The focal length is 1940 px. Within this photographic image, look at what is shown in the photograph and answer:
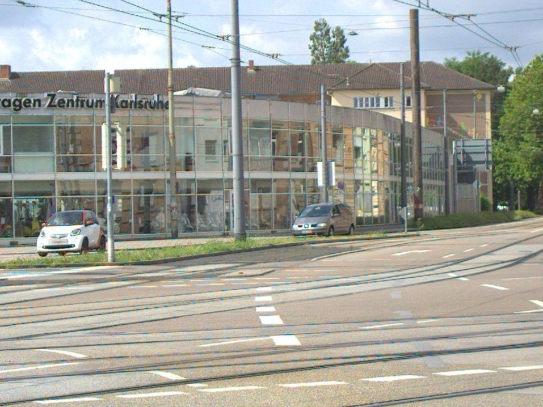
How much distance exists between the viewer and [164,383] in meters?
15.5

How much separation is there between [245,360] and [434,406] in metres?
4.43

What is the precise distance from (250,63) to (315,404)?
5067 cm

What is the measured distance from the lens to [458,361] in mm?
17209

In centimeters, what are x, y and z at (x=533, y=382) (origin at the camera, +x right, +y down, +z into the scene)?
(204, 139, 1524)

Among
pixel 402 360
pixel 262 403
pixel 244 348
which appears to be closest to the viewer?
pixel 262 403

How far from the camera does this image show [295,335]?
20819mm

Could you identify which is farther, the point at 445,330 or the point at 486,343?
the point at 445,330

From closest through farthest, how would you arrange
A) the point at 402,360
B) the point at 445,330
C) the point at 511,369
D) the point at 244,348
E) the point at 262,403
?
the point at 262,403 → the point at 511,369 → the point at 402,360 → the point at 244,348 → the point at 445,330

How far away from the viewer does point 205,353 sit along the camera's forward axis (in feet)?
61.0

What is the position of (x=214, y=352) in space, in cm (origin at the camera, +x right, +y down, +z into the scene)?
(-56, 144, 1891)

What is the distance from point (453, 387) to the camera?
14950mm

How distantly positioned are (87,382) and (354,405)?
2878mm

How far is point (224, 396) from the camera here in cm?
1451

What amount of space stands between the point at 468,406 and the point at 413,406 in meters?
0.43

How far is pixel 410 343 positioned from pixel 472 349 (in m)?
1.11

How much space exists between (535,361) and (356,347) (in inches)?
102

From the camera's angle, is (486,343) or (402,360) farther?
(486,343)

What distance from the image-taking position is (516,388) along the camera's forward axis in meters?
14.9

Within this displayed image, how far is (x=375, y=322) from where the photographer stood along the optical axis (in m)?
22.9

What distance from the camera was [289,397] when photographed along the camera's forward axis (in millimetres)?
14260

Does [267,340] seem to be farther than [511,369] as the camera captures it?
Yes

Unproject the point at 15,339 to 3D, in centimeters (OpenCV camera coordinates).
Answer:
(-284, 149, 2137)
